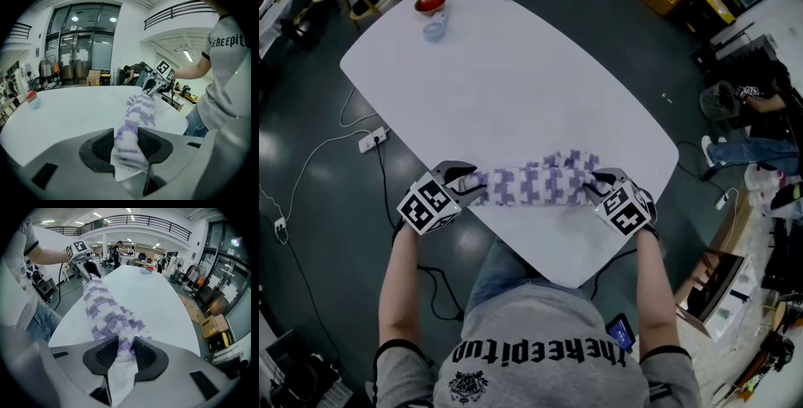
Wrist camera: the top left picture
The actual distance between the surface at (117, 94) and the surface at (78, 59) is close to 3.29 meters.
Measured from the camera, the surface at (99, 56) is 2.39 meters away.
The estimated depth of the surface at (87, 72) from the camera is 2.58 meters.
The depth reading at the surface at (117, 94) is 0.44 meters.
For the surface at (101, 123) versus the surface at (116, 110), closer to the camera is the surface at (101, 123).
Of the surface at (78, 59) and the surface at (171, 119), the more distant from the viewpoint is the surface at (78, 59).
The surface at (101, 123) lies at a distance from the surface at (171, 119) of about 0.36 meters.
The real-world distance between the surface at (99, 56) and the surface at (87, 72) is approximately 1.04 meters.
